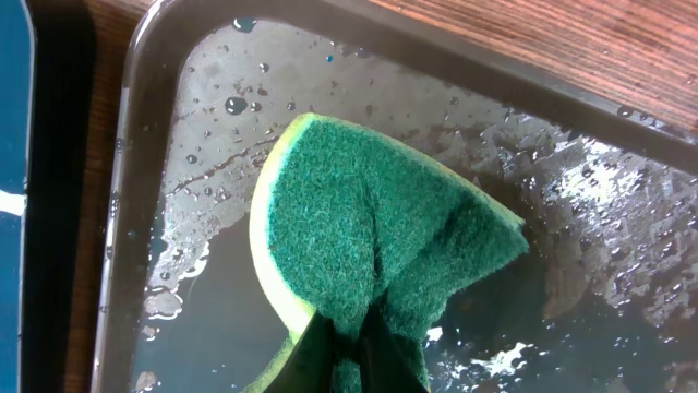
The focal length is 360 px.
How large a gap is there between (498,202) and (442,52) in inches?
2.96

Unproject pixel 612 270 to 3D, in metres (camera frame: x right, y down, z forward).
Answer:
(0.140, 0.039, 0.187)

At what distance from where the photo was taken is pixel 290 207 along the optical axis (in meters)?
0.093

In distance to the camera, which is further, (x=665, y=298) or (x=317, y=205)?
(x=665, y=298)

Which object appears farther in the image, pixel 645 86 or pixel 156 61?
pixel 645 86

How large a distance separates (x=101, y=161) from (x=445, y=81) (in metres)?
0.144

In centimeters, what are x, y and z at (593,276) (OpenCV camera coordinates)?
(13.1, 4.2, 18.8)

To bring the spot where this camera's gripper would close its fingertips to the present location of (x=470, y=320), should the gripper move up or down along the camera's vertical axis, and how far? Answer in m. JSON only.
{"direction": "down", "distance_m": 0.033}

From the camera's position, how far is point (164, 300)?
6.75 inches

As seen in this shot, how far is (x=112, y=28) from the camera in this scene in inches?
5.04

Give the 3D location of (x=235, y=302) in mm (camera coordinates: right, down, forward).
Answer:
(-57, 52, 175)

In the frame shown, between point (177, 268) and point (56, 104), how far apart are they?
0.083 meters

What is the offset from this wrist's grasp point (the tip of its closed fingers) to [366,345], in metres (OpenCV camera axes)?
(0.004, -0.003, -0.022)

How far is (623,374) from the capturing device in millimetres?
219

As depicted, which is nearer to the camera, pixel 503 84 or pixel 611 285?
pixel 503 84

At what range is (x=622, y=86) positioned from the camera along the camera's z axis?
0.503ft

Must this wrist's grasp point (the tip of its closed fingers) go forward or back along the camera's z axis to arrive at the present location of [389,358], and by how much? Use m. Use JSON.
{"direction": "back", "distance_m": 0.030}

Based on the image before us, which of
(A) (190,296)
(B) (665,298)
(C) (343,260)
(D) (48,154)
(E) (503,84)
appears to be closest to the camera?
(C) (343,260)

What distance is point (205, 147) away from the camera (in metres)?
0.146

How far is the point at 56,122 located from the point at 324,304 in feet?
0.358

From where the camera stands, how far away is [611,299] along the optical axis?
19.5cm

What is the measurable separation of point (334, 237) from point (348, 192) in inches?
0.49

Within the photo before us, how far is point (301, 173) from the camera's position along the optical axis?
9.5cm

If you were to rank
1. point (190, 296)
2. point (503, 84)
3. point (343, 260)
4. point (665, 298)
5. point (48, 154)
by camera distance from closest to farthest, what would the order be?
point (343, 260) → point (48, 154) → point (503, 84) → point (190, 296) → point (665, 298)

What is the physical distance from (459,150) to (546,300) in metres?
0.104

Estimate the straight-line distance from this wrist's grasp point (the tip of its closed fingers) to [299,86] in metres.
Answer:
0.091

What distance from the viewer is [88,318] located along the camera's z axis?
0.173 meters
